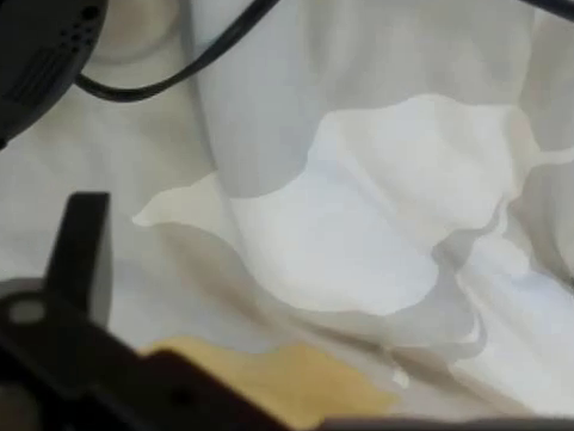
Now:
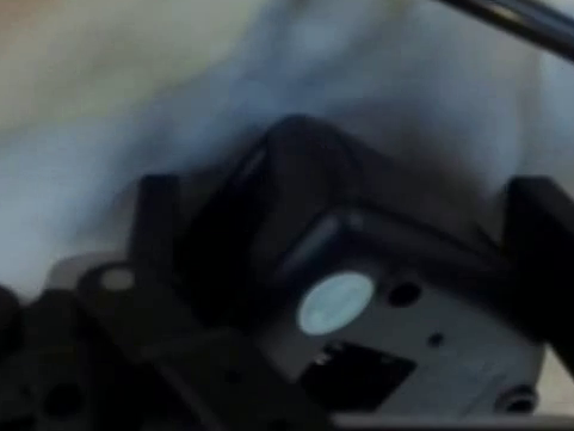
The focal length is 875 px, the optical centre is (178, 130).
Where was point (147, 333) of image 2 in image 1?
on the gripper
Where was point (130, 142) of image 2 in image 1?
out of view
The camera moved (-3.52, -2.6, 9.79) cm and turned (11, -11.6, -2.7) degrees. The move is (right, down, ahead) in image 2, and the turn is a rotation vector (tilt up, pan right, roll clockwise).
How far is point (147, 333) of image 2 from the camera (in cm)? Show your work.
Match in image 1: it moves with the camera, so can't triangulate
Depth ≈ 10.6 cm
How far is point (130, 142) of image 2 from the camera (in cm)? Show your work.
Match in image 1: out of view, so can't triangulate
Depth ≈ 15.0 cm
